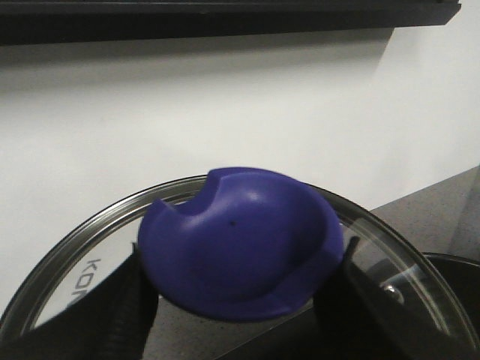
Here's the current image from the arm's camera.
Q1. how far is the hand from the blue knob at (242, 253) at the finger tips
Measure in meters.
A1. 0.008 meters

